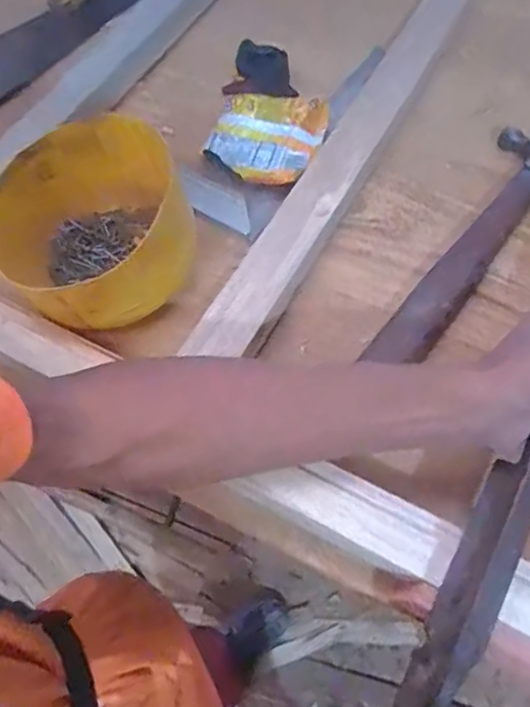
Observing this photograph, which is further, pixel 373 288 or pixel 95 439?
pixel 373 288

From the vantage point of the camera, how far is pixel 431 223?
1.615 feet

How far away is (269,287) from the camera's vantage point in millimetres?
443

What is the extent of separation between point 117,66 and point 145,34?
0.057 m

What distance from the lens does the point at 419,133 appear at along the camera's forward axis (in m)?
0.533

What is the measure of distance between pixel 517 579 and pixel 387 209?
1.067ft

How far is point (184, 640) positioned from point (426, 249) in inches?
16.59

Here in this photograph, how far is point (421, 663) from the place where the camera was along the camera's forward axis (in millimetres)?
324

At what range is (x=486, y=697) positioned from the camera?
1.223 metres

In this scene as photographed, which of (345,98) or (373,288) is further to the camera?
(345,98)

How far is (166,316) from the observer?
0.488m

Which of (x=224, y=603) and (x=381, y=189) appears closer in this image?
(x=381, y=189)

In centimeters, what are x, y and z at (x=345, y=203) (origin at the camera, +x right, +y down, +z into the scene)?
(7.8, -14.4, 51.1)

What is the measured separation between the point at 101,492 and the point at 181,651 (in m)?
1.045

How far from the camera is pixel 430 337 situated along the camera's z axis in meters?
0.425

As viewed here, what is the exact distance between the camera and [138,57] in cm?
60.0

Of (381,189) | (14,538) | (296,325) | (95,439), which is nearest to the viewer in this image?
(95,439)

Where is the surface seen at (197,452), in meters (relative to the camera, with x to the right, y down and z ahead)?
(-0.039, 0.057, 0.328)

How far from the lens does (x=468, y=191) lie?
0.499 metres

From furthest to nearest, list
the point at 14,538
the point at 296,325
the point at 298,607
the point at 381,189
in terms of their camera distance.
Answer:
the point at 14,538
the point at 298,607
the point at 381,189
the point at 296,325

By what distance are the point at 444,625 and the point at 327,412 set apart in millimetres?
132

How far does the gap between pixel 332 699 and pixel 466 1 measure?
4.402ft

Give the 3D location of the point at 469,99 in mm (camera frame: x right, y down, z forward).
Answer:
(217, -269, 554)
